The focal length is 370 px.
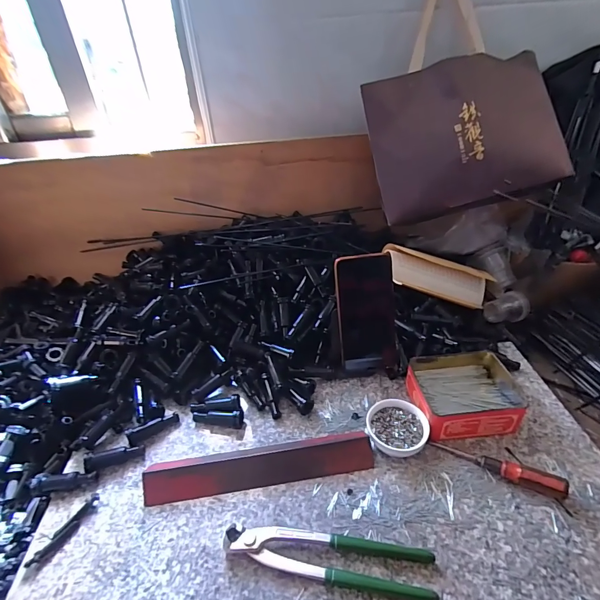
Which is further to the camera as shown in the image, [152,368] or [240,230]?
[240,230]

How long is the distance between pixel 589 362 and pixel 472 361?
0.586ft

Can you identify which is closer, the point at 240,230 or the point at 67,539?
the point at 67,539

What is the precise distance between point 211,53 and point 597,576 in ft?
2.800

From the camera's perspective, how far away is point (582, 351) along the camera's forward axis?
55.5 cm

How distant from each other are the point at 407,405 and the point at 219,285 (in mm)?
348

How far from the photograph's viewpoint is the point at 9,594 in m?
0.351

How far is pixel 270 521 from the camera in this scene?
15.46 inches

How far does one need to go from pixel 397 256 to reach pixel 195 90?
1.522 ft

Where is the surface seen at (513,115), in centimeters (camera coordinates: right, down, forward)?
(32.3, -27.8, 55.7)

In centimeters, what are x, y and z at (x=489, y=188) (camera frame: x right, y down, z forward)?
(29.0, -17.0, 56.4)

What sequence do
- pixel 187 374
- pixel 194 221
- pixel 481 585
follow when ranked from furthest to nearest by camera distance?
1. pixel 194 221
2. pixel 187 374
3. pixel 481 585

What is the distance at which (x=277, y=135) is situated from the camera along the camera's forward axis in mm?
735

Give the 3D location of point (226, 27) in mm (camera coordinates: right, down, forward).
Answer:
(-123, -458, 620)

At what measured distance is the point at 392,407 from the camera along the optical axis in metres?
0.480

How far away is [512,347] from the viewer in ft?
1.937

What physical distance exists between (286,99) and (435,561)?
0.742 metres

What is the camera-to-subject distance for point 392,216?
0.603 m

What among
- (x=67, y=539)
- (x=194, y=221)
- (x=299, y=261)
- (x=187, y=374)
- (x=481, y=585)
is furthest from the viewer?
(x=194, y=221)

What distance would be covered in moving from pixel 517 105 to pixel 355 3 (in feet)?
1.024

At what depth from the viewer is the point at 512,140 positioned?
553mm

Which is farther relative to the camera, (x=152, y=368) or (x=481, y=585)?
(x=152, y=368)

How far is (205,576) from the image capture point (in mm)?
355
